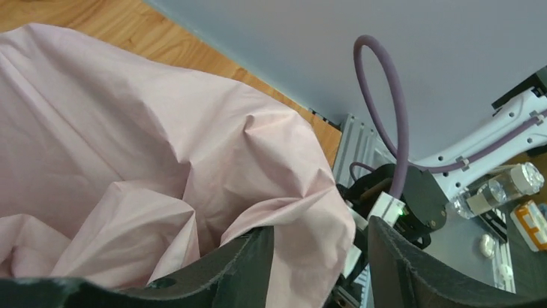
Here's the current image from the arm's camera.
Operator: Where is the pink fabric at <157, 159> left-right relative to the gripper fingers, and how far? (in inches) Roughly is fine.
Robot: left by 3in
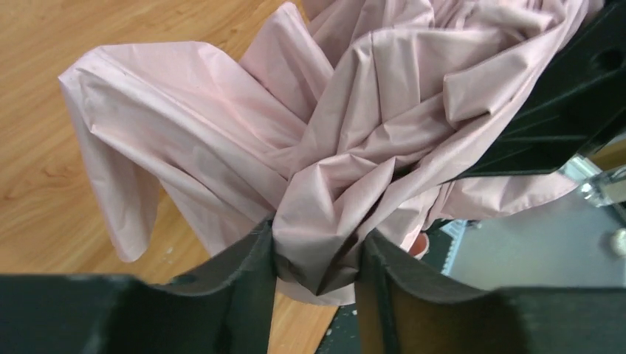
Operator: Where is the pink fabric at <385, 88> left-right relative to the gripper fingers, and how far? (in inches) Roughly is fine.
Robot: right by 1in
